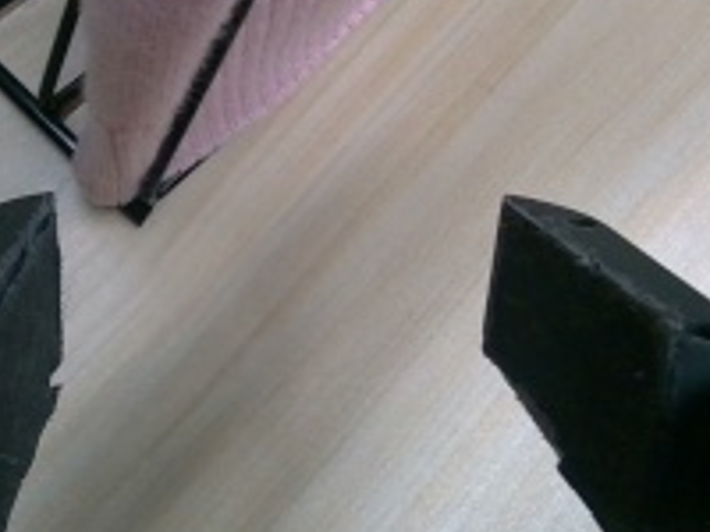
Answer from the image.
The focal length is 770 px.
Work out whether pixel [12, 352] or pixel [704, 69] is the more distant one.
Answer:
Measured from the camera, the farther of pixel [12, 352] and pixel [704, 69] is pixel [704, 69].
Work out whether pixel [111, 65] or pixel [200, 384] is the more distant one.
Answer:
Measured from the camera, the farther of pixel [111, 65] and pixel [200, 384] is pixel [200, 384].
Work out whether pixel [381, 494] or pixel [662, 246] is the more distant one.
Answer:
Measured from the camera, the farther of pixel [381, 494] and pixel [662, 246] is pixel [662, 246].
Estimate how far from the lens pixel [69, 494] is. Measure in centimetres.
Answer:
The camera sees pixel [69, 494] at a depth of 15.2 centimeters.
Distance of pixel [111, 65] relative to pixel [12, 352]? Measure in centimetres.
Answer:
distance from pixel [12, 352] to pixel [111, 65] is roughly 5.4 centimeters
